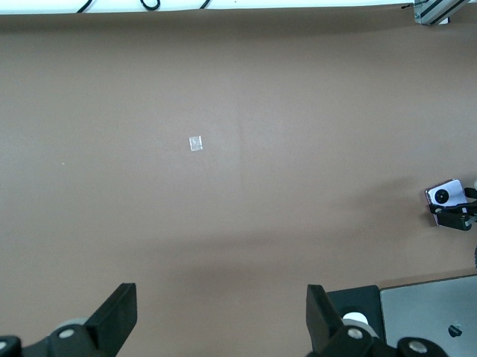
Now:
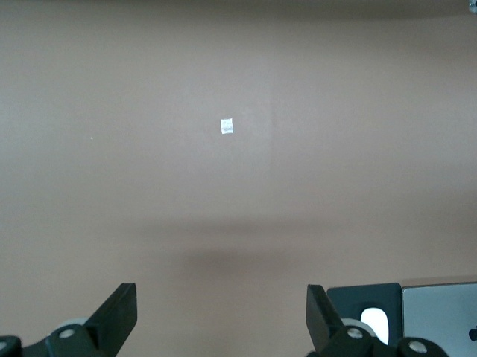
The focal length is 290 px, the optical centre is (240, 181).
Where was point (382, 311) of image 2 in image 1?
[363, 314]
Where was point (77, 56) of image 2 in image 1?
[46, 86]
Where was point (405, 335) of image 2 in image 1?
[389, 337]
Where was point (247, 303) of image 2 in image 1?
[228, 317]
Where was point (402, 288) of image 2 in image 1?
[380, 289]
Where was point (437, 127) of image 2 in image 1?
[398, 131]
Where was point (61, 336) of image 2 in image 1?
on the gripper
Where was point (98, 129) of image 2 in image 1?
[70, 154]
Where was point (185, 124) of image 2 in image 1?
[155, 144]
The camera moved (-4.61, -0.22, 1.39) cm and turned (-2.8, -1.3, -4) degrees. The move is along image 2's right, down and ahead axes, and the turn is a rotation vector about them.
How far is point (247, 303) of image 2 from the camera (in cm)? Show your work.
In image 1: (228, 317)
Lens distortion: small
Without the rotation = (228, 317) rotated by (2.8, 1.3, 4) degrees = (226, 299)
Shift in x = 226 - 247 = -21 px
Pixels from centre = 226 - 240 = -14 px
Depth = (focal length * move right - pixels from centre * move ahead) / shift = (290 * (-4.61) - (-14) * 1.39) / (-21) = (-1336.9 - (-19.46)) / (-21) = -1317.44 / (-21) = 62.7 cm
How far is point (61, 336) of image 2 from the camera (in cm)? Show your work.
In image 1: it moves with the camera, so can't triangulate
Estimated depth ≈ 10.2 cm
